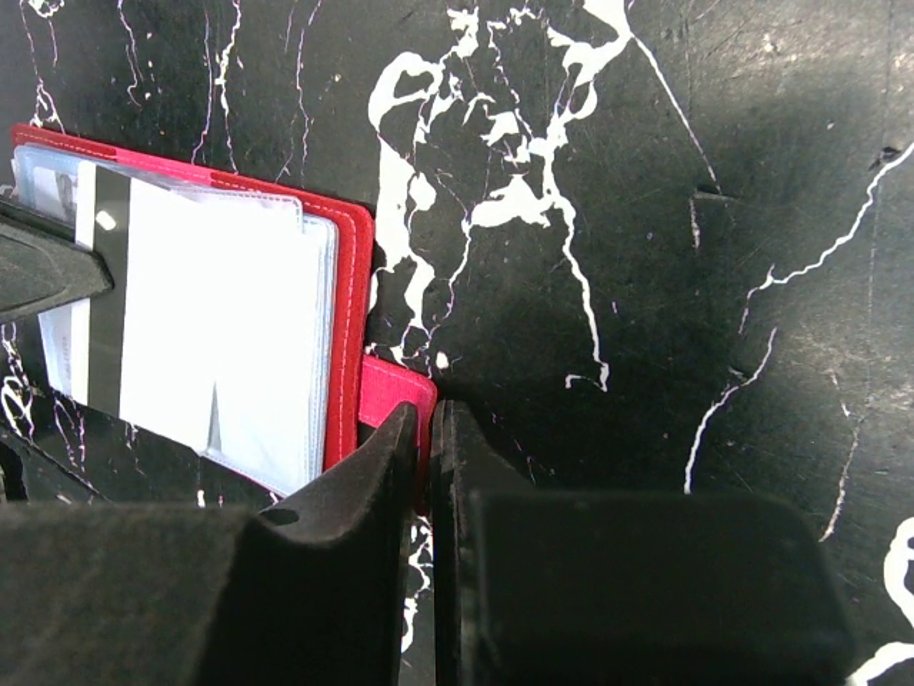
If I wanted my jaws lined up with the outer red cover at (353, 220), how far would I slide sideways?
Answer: Left 1.8 cm.
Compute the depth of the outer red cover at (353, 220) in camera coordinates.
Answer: ~14.5 cm.
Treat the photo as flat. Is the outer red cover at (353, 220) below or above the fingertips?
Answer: Above.
